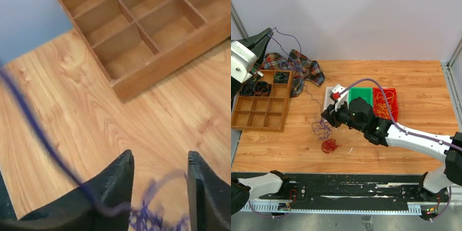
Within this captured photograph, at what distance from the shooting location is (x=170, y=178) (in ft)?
1.33

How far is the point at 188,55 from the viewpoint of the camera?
47.2cm

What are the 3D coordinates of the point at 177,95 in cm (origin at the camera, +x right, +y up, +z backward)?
(9.6, 3.1, -47.2)

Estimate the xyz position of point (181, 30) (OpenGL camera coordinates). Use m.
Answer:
(0.113, 0.144, -0.516)

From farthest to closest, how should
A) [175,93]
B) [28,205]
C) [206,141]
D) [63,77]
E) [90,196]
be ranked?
[63,77], [175,93], [28,205], [206,141], [90,196]

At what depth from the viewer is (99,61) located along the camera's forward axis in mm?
481

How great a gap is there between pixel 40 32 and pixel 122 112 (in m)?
0.28

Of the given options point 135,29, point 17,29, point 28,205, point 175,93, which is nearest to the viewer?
point 28,205

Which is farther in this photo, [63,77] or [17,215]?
[63,77]

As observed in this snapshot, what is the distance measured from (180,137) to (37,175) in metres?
0.21

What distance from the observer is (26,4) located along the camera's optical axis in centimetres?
60.0

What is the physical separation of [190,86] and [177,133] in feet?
0.28

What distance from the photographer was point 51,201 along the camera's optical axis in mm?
440

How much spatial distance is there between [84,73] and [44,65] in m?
0.08

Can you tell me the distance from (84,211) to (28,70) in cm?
53.6

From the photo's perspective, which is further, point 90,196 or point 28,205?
point 28,205

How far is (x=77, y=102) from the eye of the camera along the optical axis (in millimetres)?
517

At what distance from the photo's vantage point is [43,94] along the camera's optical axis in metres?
0.55

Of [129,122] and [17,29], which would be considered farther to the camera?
[17,29]

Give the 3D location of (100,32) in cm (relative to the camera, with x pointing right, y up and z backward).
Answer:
(-2.4, 15.0, -57.4)

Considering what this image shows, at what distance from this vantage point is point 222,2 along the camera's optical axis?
0.51m

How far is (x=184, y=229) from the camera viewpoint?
0.37m

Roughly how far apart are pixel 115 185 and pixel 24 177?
1.300ft
